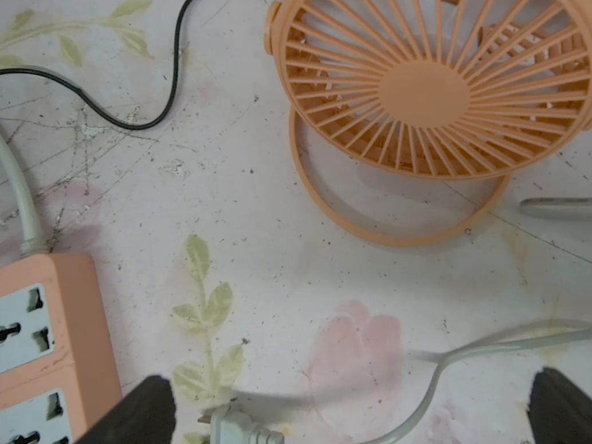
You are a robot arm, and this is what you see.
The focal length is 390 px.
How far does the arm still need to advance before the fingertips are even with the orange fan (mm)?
76 millimeters
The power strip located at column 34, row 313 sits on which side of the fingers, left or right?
Left
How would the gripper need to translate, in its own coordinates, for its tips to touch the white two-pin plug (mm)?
55 millimeters to the left, 112 millimeters down, 54 millimeters forward
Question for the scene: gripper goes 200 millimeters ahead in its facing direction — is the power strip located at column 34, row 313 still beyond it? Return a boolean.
False
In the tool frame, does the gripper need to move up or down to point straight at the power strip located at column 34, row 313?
Down
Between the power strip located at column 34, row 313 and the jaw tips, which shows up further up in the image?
The power strip located at column 34, row 313
